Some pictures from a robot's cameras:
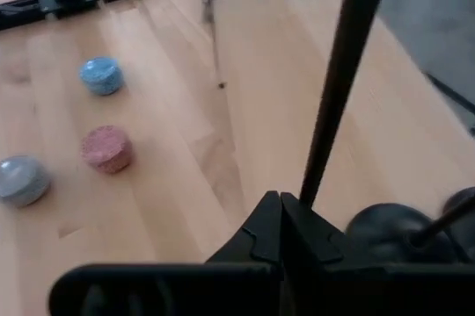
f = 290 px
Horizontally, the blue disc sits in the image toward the left.
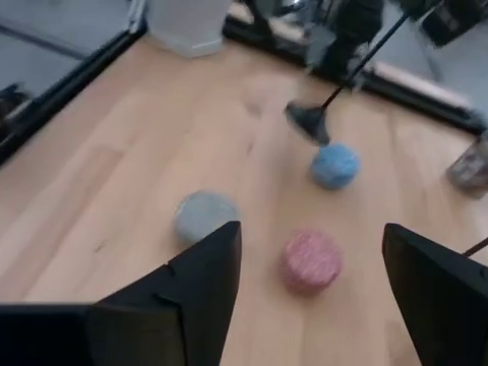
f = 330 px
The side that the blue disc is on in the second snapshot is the right.
